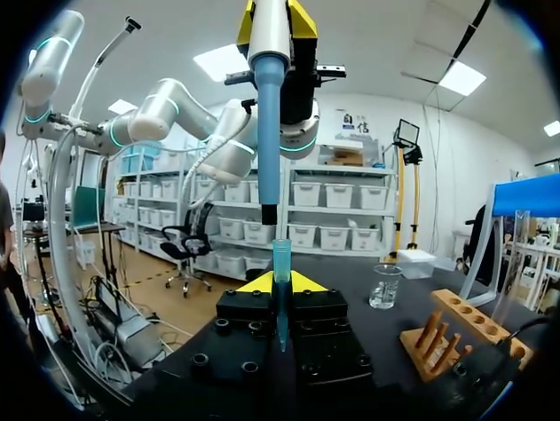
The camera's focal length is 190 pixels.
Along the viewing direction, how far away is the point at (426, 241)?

Roughly 191.3 centimetres

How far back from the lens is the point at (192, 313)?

Roughly 128.2 centimetres

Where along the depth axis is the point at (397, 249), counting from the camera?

Roughly 154.1 centimetres

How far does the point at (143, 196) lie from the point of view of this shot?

Roughly 248.1 centimetres

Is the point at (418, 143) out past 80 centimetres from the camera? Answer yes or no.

Yes

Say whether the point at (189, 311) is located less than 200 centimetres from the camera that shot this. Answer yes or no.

Yes

